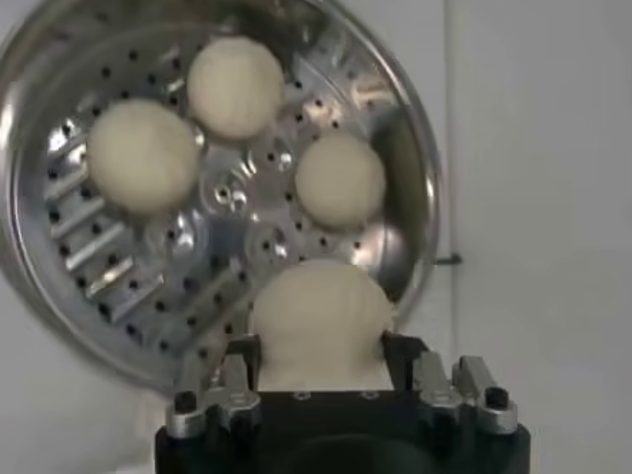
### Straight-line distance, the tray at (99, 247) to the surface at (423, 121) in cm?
24.7

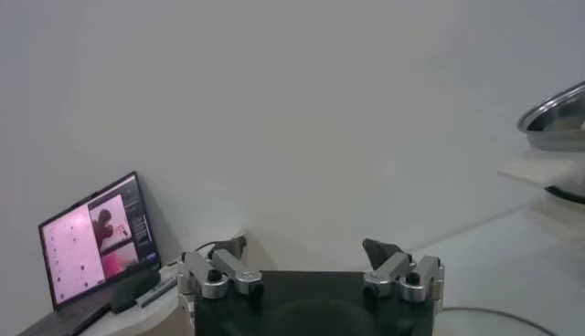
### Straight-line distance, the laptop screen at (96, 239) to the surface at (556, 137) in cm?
86.3

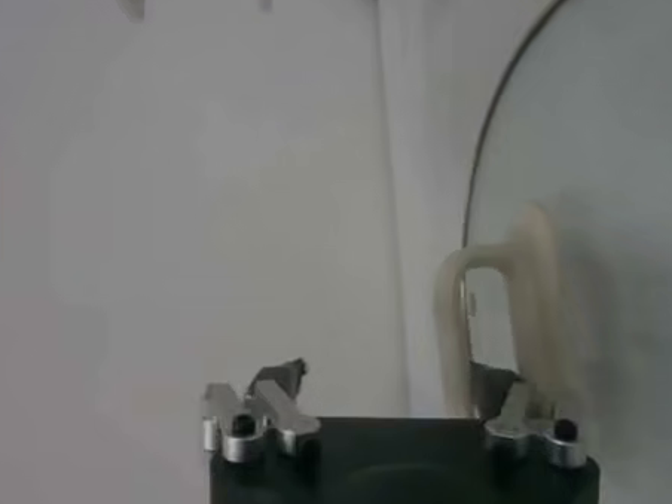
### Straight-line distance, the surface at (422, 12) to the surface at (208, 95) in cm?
23.9

